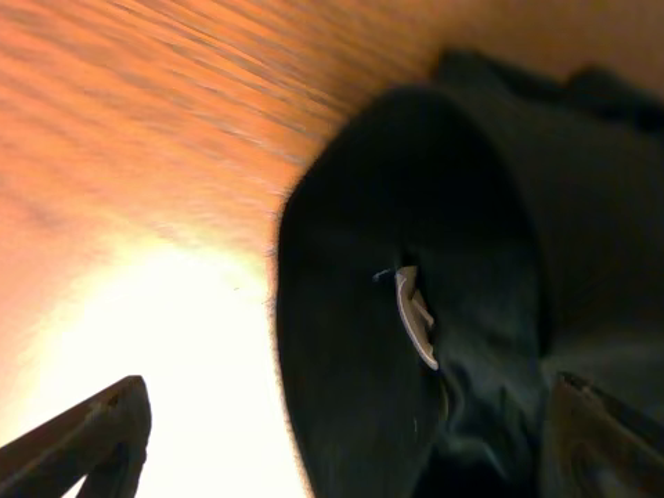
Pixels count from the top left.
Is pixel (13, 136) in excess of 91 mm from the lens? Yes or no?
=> Yes.
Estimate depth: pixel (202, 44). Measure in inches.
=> Pixel (202, 44) sits about 7.2 in away.
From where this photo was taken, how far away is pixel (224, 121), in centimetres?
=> 18.8 cm.
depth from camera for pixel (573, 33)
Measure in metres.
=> Approximately 0.188 m.
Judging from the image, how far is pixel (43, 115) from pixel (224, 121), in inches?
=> About 2.9 in apart.
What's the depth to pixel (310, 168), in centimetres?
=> It's about 18.9 cm away.
